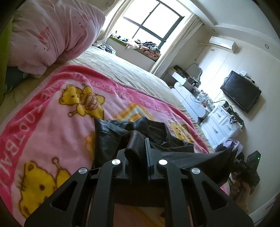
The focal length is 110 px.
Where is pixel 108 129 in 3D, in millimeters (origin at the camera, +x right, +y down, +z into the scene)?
(-87, 42, 295)

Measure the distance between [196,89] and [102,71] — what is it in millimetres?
2143

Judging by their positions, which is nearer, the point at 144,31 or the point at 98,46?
the point at 98,46

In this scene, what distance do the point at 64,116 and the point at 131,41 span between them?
9.251 ft

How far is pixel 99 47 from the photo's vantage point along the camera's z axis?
1832mm

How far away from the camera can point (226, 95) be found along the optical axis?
4.822 ft

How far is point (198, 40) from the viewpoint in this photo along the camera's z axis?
2.195 metres

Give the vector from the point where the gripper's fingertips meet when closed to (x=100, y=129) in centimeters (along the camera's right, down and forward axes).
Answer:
(-10.9, 0.6, 15.6)

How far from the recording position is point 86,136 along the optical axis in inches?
11.08

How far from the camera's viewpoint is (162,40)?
2685 mm

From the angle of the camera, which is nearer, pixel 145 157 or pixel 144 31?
pixel 145 157

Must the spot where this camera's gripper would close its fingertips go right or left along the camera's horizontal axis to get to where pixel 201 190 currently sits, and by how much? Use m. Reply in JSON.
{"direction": "right", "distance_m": 0.039}

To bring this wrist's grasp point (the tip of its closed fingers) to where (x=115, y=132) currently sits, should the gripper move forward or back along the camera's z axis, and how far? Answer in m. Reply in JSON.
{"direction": "forward", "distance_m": 0.169}

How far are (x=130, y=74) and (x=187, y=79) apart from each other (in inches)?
79.08

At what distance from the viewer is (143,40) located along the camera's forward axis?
8.282ft

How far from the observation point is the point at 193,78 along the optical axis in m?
2.332

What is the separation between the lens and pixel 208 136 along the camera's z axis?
4.537 feet

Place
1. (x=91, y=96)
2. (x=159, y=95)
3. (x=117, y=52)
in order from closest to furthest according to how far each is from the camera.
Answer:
1. (x=91, y=96)
2. (x=159, y=95)
3. (x=117, y=52)

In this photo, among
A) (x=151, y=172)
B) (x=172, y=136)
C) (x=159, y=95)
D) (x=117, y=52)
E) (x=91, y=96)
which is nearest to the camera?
(x=151, y=172)

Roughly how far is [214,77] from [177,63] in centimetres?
119.4

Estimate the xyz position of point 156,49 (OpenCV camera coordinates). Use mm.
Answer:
(461, -1760, 2473)

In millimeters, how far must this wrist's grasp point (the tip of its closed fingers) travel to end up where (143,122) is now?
311

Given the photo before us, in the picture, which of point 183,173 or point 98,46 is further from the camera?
point 98,46

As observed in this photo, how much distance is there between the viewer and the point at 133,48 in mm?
2342

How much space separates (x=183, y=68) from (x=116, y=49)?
193.8 centimetres

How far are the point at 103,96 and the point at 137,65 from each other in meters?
2.514

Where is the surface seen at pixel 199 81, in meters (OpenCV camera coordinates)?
(1.443, -0.813, 2.217)
